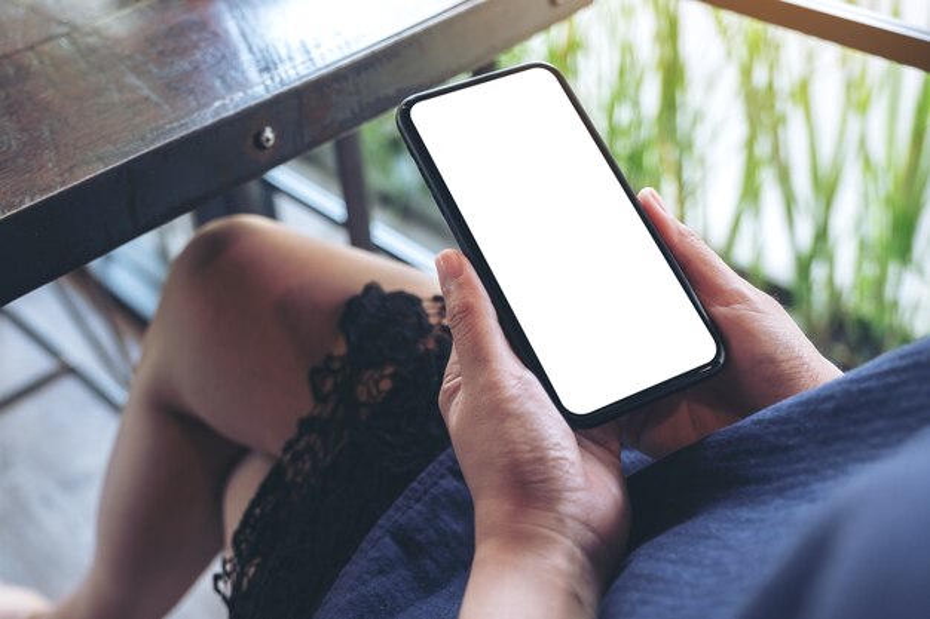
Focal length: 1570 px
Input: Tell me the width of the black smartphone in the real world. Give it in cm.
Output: about 7.1 centimetres
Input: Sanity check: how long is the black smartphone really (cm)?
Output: about 15.0 centimetres
